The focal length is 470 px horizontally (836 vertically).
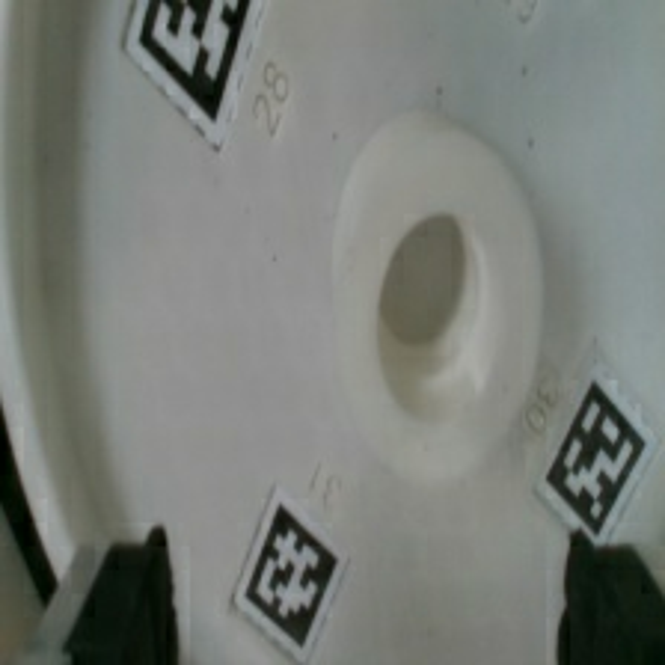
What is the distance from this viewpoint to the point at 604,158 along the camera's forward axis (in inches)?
4.43

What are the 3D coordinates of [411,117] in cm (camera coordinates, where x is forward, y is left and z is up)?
(10.8, -1.7, 2.7)

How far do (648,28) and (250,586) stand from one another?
126 millimetres

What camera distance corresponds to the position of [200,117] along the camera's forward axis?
0.360 feet

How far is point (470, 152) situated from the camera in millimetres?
88

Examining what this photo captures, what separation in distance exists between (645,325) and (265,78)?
0.334 feet

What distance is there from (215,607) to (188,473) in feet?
0.078

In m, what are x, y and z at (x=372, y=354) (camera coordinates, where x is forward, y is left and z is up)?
(0.095, -0.007, -0.003)

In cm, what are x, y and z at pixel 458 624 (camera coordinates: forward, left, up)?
(13.7, -3.5, -4.9)

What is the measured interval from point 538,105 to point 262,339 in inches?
2.89

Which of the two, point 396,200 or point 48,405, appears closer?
point 396,200

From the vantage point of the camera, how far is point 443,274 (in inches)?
4.53

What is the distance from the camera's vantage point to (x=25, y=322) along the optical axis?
0.353ft

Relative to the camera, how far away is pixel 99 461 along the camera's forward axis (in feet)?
0.400

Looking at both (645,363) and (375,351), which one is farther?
(645,363)

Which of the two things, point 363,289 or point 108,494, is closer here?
point 363,289

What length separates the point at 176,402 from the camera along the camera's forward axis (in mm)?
121

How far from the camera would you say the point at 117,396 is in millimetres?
120

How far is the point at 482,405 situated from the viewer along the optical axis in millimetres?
97

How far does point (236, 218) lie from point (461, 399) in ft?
0.190
